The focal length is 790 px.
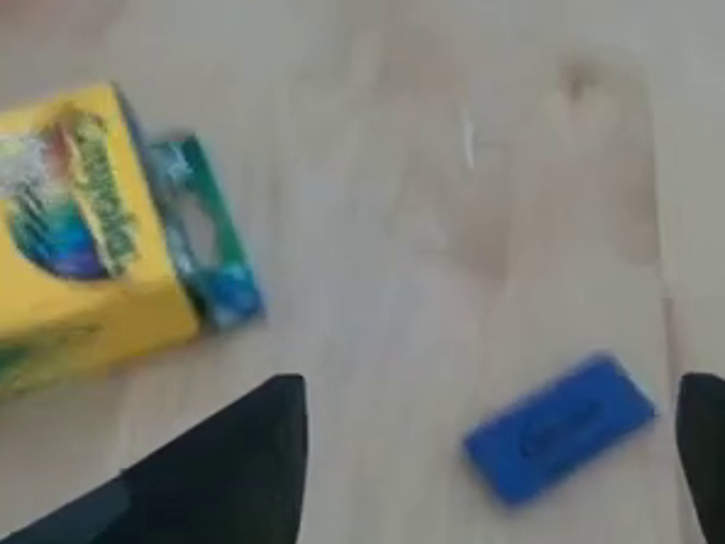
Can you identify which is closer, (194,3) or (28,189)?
(28,189)

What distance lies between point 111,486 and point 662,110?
0.237 m

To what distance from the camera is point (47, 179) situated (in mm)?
205

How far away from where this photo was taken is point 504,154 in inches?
9.86

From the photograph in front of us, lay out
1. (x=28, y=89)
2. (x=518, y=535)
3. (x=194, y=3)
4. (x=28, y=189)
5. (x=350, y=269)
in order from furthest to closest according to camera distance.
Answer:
(x=194, y=3) > (x=28, y=89) > (x=350, y=269) > (x=28, y=189) > (x=518, y=535)

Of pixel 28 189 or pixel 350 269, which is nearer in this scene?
pixel 28 189

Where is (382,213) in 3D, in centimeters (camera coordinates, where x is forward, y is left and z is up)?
(23.6, -0.6, 1.7)

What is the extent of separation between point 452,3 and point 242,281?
0.466 ft

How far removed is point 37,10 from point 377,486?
206 millimetres

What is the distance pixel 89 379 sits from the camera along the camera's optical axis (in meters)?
0.206

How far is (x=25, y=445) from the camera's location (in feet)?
0.643

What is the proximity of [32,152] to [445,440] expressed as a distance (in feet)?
0.424

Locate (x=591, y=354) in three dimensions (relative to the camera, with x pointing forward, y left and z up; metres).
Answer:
(0.211, -0.063, -0.023)

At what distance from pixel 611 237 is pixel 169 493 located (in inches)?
7.38

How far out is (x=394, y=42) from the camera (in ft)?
0.915

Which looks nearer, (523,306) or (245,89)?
(523,306)

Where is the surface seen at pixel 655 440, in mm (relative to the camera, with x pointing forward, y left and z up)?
(197, -75, -43)

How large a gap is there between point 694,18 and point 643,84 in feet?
0.150

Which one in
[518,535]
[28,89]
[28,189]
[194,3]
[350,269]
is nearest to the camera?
[518,535]

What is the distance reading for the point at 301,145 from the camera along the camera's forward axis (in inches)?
9.88

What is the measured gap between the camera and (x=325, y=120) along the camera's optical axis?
0.257 meters

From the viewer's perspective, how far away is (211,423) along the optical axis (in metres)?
0.091

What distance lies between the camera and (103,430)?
198 millimetres
